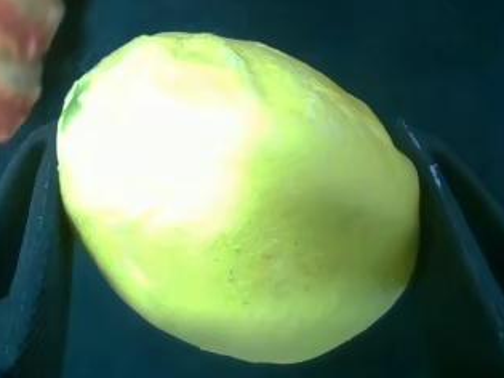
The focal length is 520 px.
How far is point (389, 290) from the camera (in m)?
0.10
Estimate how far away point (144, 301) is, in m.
0.10
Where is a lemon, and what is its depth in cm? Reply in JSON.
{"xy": [240, 189], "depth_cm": 8.6}
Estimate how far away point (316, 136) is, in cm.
8.9
